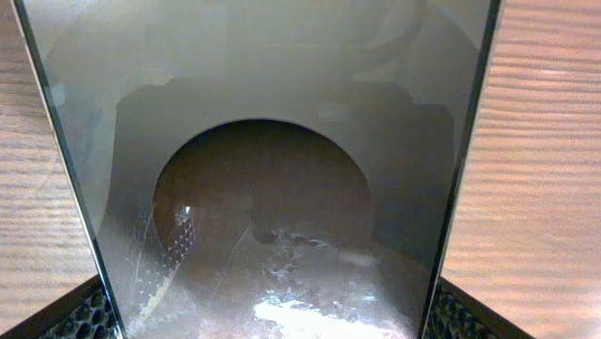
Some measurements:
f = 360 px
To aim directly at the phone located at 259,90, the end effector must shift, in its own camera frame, up.
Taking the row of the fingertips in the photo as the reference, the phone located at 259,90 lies above it.
